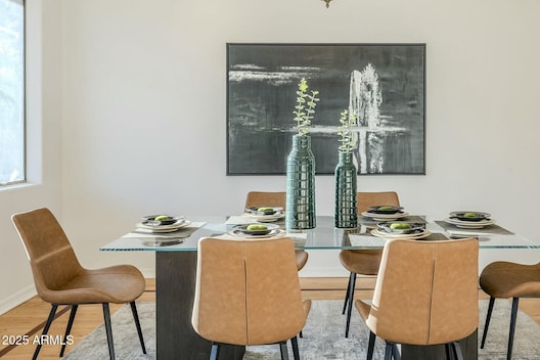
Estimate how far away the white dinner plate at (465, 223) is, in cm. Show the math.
Edges: (443, 220), (494, 222)
Physical size ≈ 26.8 cm
Apparent size = √((494 - 443)² + (222 - 220)²) = 51 px
Focal length ≈ 530 px
Distance = focal length · physical size / apparent size = 530 · 26.8 / 51 = 278.5 cm
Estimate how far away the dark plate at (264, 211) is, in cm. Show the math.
Edges: (245, 210), (284, 210)
Physical size ≈ 22.4 cm
Apparent size = 284 - 245 = 39 px
Distance = focal length · physical size / apparent size = 530 · 22.4 / 39 = 304.4 cm
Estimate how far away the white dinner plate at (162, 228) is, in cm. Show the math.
Edges: (135, 227), (190, 225)
Physical size ≈ 27.1 cm
Apparent size = √((190 - 135)² + (227 - 225)²) = 55 px
Distance = focal length · physical size / apparent size = 530 · 27.1 / 55 = 261.1 cm
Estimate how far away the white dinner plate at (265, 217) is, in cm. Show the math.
Edges: (241, 216), (284, 216)
Physical size ≈ 23.8 cm
Apparent size = 284 - 241 = 43 px
Distance = focal length · physical size / apparent size = 530 · 23.8 / 43 = 293.3 cm
